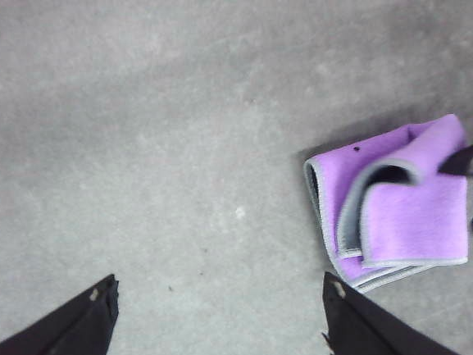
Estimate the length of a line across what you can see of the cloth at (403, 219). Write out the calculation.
True size ~ 12.9 cm
Opposite edges: (379, 135), (418, 271)
Apparent size = sqrt((418 - 379)**2 + (271 - 135)**2) = 141 px
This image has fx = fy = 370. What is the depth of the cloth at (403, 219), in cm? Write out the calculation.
Depth = focal length * true size / apparent size = 370 * 12.9 / 141 = 33.9 cm
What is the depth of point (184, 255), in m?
0.314
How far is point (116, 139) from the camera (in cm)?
30.6
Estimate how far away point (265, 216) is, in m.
0.325
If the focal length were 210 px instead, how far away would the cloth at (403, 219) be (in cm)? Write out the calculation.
Depth = focal length * true size / apparent size = 210 * 12.9 / 141 = 19.2 cm
